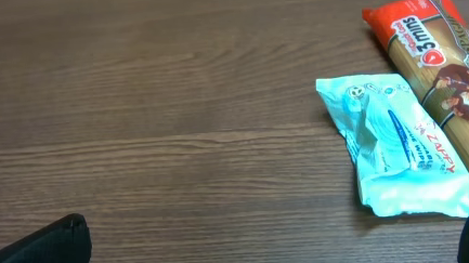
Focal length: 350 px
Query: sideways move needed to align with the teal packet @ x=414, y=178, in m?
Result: 0.098 m to the right
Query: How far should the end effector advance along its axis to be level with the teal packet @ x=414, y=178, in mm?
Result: approximately 120 mm
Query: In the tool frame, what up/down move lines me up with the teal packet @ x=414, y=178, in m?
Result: 0.071 m down
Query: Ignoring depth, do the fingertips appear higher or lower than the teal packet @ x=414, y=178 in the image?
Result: lower
